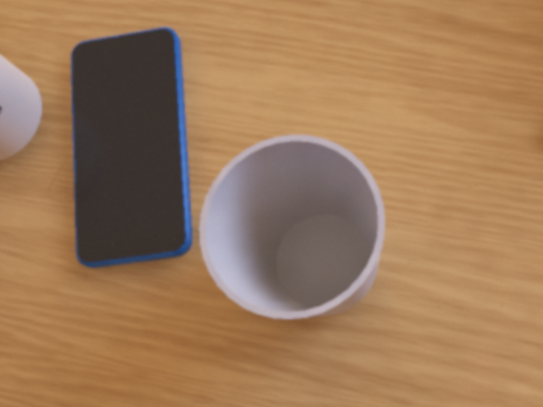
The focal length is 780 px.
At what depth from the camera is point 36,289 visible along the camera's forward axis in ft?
1.551

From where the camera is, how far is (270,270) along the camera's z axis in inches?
16.82

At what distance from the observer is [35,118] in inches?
19.31

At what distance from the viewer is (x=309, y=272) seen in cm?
43.1

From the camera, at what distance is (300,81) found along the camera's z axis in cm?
46.8

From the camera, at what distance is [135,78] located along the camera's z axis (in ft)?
1.593

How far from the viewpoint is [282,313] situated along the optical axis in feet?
1.123

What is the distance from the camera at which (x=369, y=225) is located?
39.9 cm

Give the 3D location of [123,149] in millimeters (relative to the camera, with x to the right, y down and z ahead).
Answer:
(-87, -31, 474)

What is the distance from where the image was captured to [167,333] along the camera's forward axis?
1.464 ft

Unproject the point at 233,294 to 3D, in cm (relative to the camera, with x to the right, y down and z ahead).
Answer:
(-1.7, 4.1, 35.0)
